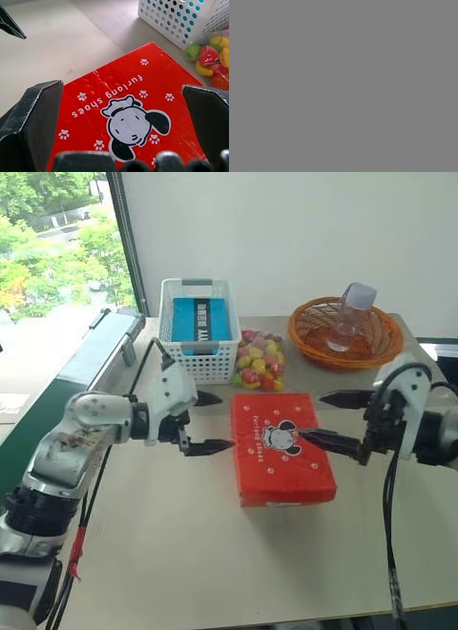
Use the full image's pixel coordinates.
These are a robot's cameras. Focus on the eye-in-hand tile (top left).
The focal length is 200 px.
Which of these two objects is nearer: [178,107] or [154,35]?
[178,107]

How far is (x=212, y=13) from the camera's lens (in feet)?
0.99

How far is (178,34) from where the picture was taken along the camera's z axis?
36.7 centimetres

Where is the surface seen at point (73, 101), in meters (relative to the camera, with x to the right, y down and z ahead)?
(-0.044, 0.017, 0.211)

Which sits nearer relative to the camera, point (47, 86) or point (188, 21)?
point (47, 86)

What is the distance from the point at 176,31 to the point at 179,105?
0.20 meters

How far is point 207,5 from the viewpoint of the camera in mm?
291

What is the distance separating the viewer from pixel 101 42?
366 mm

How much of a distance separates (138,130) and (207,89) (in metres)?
0.13

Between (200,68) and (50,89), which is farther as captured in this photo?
(200,68)

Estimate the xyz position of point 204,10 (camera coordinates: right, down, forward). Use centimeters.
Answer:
(13.6, -11.4, 29.9)

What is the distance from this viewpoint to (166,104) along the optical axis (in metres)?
0.22

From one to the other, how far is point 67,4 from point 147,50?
25.7 centimetres

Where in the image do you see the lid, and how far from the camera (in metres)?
(123, 110), 0.210 metres

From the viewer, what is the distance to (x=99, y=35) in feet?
1.24

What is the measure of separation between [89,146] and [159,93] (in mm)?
96

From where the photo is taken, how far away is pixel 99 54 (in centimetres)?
34.8

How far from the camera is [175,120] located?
0.21 m
